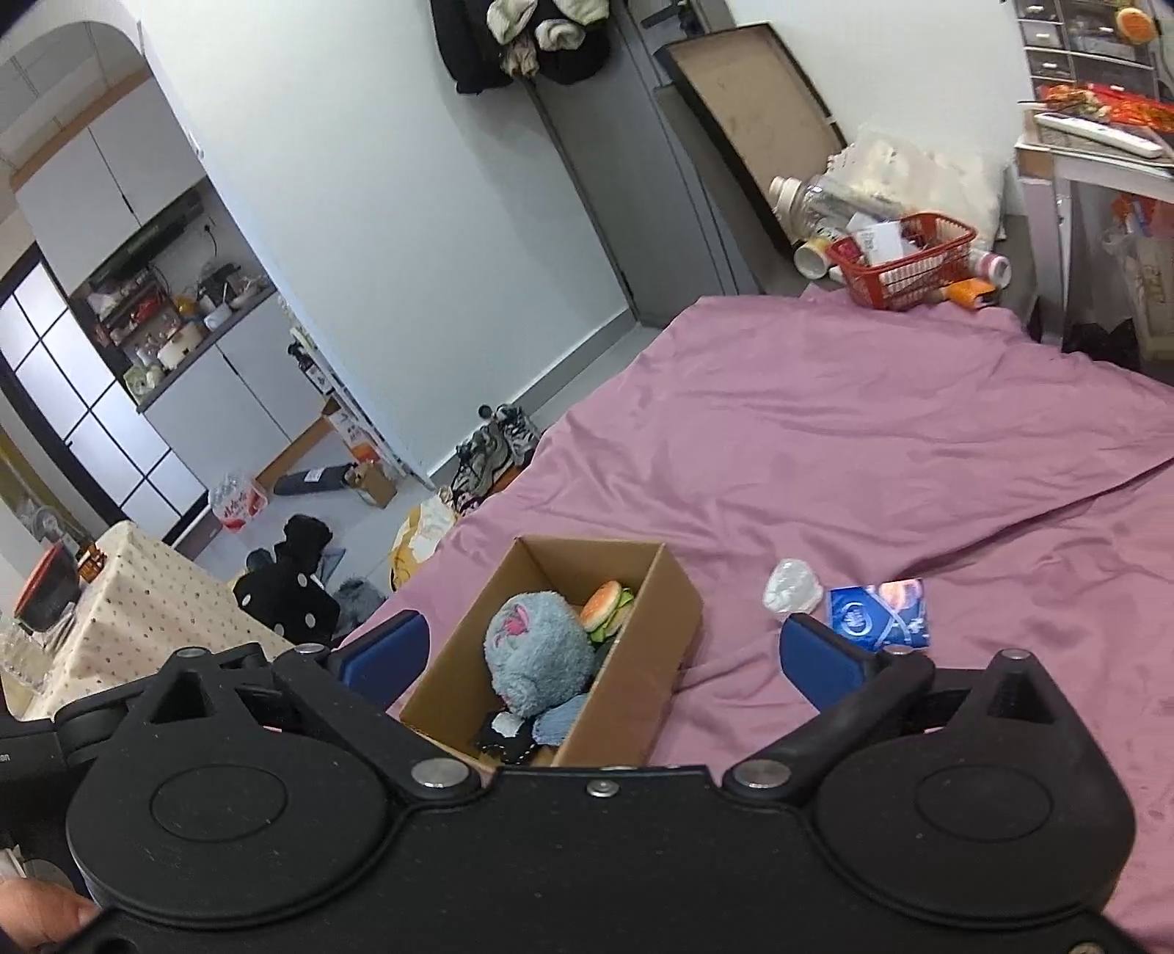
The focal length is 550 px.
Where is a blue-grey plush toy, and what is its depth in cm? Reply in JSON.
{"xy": [540, 654], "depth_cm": 39.2}
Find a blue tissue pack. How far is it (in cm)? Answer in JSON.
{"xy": [874, 617], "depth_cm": 32.9}
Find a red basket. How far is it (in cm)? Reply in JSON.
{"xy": [894, 286], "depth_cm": 59.8}
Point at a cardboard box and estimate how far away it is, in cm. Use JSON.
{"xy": [617, 726], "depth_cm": 32.1}
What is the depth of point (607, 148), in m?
1.345
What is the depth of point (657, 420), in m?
0.635
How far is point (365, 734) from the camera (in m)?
0.062
